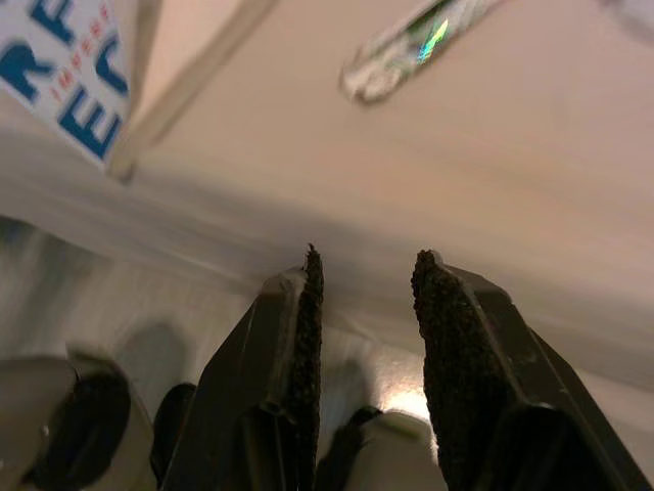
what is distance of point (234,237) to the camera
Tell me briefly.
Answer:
Depth: 25.7 centimeters.
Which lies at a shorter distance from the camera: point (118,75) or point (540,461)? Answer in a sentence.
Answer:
The closer one is point (540,461).
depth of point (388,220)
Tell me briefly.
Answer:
About 19.7 centimeters from the camera.
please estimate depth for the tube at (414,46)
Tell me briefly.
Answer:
Approximately 20.4 centimeters.
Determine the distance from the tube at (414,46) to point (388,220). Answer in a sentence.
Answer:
That's roughly 8.7 centimeters.
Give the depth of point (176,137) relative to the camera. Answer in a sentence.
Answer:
The depth is 21.6 centimeters.
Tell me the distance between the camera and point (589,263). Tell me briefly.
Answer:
About 18.1 centimeters from the camera.
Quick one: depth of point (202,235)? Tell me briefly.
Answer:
About 27.2 centimeters from the camera.
